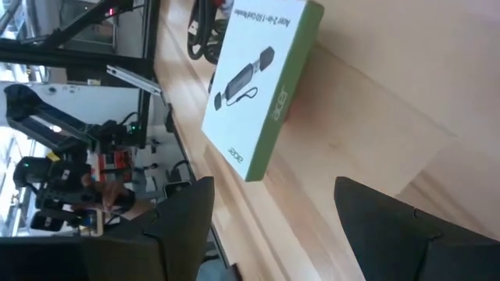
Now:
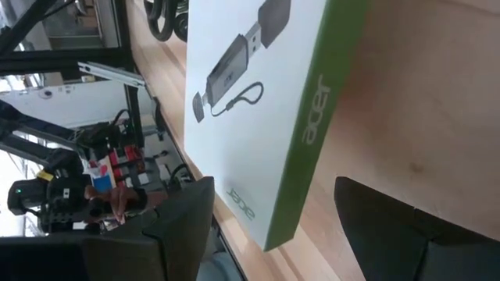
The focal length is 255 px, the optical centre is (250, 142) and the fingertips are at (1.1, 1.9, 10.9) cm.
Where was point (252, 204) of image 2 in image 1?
[243, 151]
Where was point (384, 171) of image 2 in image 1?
[316, 147]
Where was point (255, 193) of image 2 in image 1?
[245, 144]
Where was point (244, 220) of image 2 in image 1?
[236, 165]
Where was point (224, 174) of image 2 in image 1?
[229, 138]
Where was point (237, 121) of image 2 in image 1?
[241, 108]
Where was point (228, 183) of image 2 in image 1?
[230, 143]
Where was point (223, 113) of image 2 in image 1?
[234, 103]
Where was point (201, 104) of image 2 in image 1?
[220, 99]
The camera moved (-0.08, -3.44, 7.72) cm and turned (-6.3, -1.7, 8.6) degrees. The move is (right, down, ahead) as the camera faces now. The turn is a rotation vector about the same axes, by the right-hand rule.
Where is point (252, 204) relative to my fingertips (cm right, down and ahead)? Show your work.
Same point in image 1: (243, 151)
Lens distortion: small
With the camera's turn undone = (243, 151) rotated by (6.3, 1.7, -8.6) degrees = (250, 123)
Shift in y = 123 - 204 = -81 px
Pixels from centre = 123 - 142 = -19 px
Depth = (focal length · move down - pixels from centre · move ahead) / shift = (255 · (-3.44) - (-19) · 7.72) / (-81) = (-877.2 - (-146.68)) / (-81) = -730.52 / (-81) = 9.0 cm
Right of the camera = (x - centre x) · depth / focal length = (252 - 250) · 9.0 / 255 = 0.1 cm
Down from the camera = (y - centre y) · depth / focal length = (204 - 142) · 9.0 / 255 = 2.2 cm
From the fingertips = (right, down, depth) - fingertips = (0.1, 2.2, 9.0) - (1.1, 1.9, 10.9) = (-1.0, 0.3, -1.9) cm
Between the fingers? yes
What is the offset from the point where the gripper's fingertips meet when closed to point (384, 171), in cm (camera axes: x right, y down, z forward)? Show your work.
Same point in image 1: (316, 147)
Lens distortion: small
With the camera's turn undone = (316, 147) rotated by (6.3, 1.7, -8.6) degrees = (322, 108)
Shift in y = 108 - 171 = -63 px
Pixels from centre = 108 - 142 = -34 px
Depth = (focal length · move down - pixels from centre · move ahead) / shift = (255 · (-3.44) - (-34) · 7.72) / (-63) = (-877.2 - (-262.48)) / (-63) = -614.72 / (-63) = 9.8 cm
Right of the camera = (x - centre x) · depth / focal length = (384 - 250) · 9.8 / 255 = 5.1 cm
Down from the camera = (y - centre y) · depth / focal length = (171 - 142) · 9.8 / 255 = 1.1 cm
From the fingertips = (right, down, depth) - fingertips = (5.1, 1.1, 9.8) - (1.1, 1.9, 10.9) = (4.0, -0.8, -1.1) cm
Between the fingers? maybe
